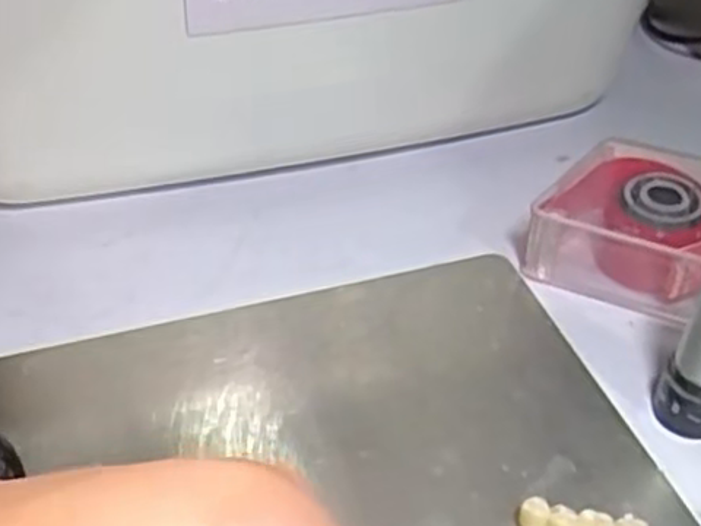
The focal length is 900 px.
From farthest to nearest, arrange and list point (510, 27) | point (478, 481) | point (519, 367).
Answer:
point (510, 27) → point (519, 367) → point (478, 481)

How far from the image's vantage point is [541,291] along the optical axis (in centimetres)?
30.5

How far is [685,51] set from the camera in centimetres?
42.8

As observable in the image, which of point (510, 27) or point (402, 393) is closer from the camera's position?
point (402, 393)

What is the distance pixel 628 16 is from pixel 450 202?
9.9cm

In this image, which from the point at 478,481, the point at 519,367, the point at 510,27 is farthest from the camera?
the point at 510,27

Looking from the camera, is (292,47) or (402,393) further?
(292,47)

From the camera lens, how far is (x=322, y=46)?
1.009 ft

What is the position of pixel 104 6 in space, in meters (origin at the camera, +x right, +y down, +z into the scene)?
(-0.078, -0.081, 0.283)

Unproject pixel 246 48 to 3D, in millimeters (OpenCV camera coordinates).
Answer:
(-35, -72, 301)

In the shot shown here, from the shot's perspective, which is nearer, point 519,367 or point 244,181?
point 519,367

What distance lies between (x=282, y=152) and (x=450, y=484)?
14.8cm

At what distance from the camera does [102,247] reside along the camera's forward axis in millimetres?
324

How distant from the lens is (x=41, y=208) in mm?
333

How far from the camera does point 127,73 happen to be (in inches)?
12.05

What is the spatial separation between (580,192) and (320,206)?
0.096m

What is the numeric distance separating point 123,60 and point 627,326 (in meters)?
0.188

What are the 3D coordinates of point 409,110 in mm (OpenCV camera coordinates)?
(22, -56, 335)

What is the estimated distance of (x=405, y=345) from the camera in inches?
11.22

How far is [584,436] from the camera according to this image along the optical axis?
0.853 feet

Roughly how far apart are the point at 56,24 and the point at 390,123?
0.123 meters

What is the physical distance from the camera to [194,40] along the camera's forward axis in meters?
0.294

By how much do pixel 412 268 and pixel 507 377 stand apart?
5.7 cm
